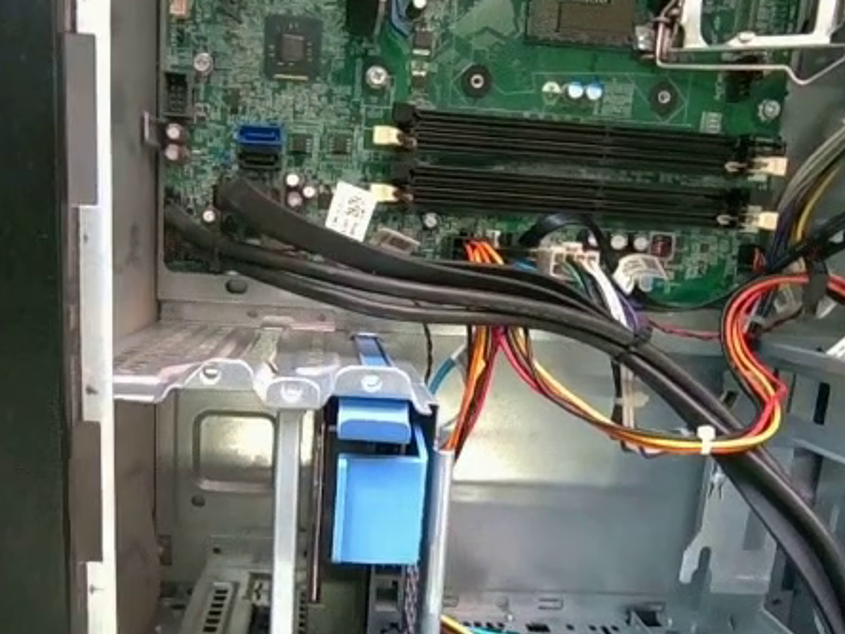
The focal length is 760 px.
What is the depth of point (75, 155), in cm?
14.6
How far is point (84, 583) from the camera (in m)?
0.166
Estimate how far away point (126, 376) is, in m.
0.179
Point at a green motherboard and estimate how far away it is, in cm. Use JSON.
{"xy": [512, 35], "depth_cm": 28.7}
